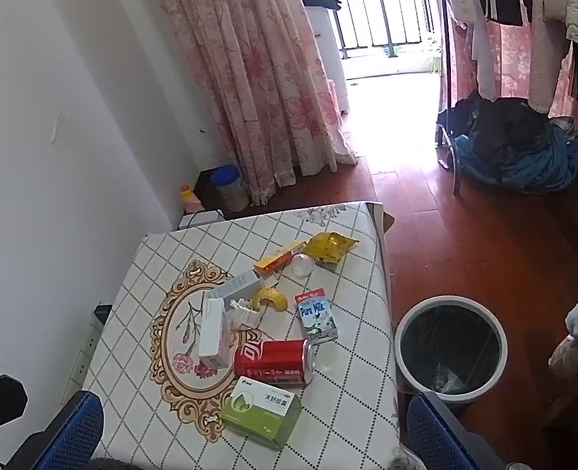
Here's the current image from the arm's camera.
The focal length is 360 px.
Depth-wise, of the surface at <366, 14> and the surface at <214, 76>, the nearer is the surface at <214, 76>.
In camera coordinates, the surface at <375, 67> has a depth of 265 centimetres.
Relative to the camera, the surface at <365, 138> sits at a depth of 189 centimetres.
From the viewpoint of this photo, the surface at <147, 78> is 141 centimetres away.
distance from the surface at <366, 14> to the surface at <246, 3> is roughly 176 centimetres
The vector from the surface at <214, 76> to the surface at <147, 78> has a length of 36 centimetres.
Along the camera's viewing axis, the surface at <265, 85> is 140 centimetres out.
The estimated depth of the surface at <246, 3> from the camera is 117 centimetres.
